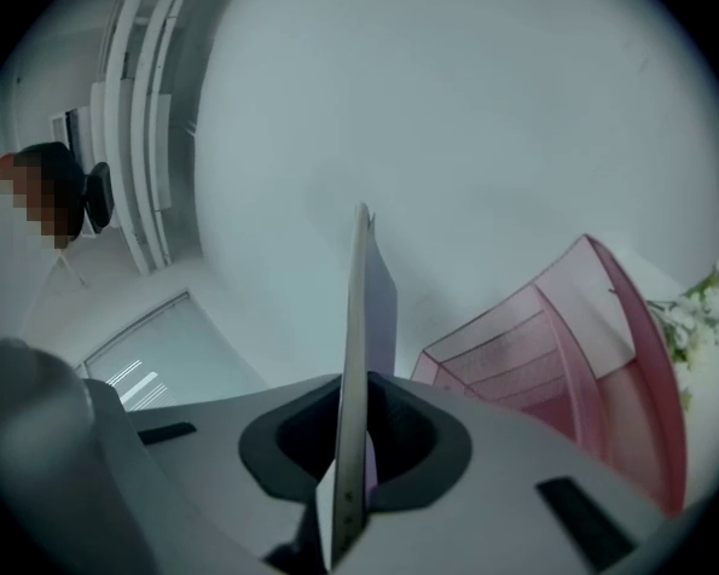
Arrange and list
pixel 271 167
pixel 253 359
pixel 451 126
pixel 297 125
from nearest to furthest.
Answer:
1. pixel 451 126
2. pixel 297 125
3. pixel 271 167
4. pixel 253 359

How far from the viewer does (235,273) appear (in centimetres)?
101.7

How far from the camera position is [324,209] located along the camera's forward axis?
52.4 centimetres

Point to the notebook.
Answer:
(361, 332)

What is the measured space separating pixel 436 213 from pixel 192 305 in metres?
1.67

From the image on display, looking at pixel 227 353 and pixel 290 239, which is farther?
pixel 227 353

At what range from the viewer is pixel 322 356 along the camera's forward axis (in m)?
0.92

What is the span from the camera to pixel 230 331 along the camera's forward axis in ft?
3.81

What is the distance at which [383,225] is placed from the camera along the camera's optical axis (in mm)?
465

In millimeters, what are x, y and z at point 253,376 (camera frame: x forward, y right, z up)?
(1086, -730, -615)

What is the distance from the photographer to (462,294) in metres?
0.43

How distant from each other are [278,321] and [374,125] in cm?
100.0

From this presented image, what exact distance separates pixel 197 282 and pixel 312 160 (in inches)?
57.10

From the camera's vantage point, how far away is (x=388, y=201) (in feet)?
1.41

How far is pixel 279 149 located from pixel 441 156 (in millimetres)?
500

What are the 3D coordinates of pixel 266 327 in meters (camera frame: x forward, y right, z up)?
(1.133, -0.622, -0.273)

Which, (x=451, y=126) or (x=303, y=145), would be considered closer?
(x=451, y=126)

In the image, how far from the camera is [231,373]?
40.38 inches
